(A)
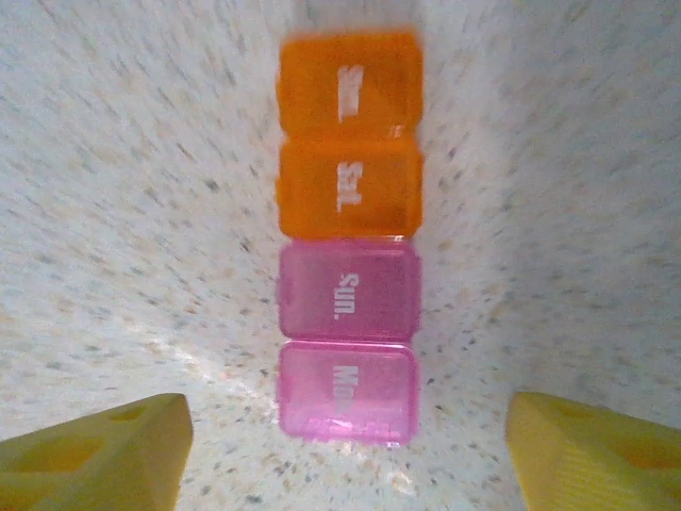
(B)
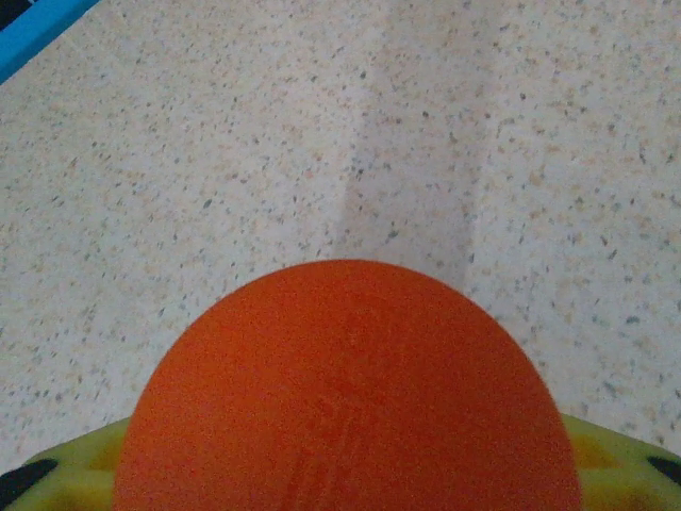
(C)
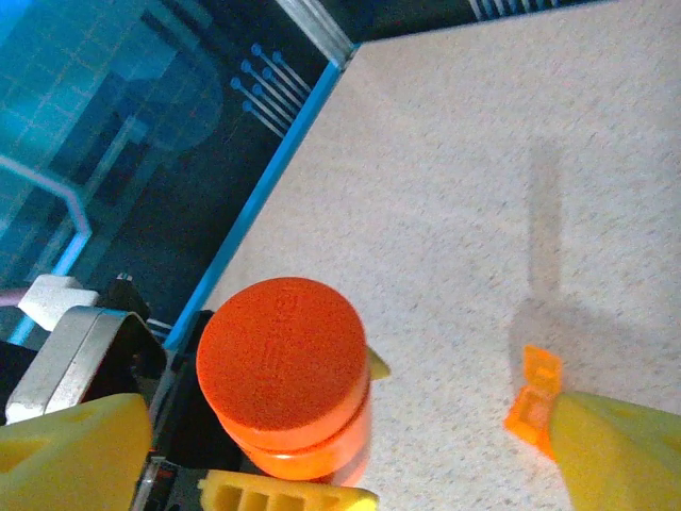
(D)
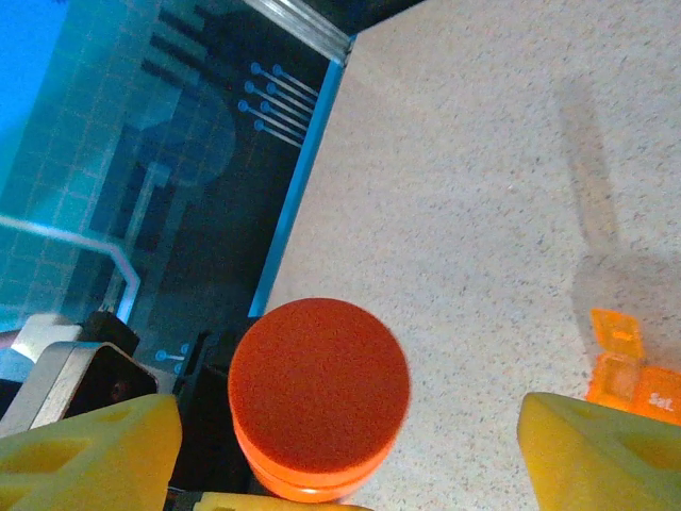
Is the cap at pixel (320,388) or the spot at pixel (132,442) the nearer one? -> the spot at pixel (132,442)
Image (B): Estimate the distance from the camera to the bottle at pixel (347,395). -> approximately 5.3 centimeters
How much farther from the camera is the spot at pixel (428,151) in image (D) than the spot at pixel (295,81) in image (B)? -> 29.1 centimeters
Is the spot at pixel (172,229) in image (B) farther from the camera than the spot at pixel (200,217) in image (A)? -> yes
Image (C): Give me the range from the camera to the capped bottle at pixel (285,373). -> approximately 11.7 centimeters
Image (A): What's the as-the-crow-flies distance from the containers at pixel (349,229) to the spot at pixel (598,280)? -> approximately 8.0 centimeters
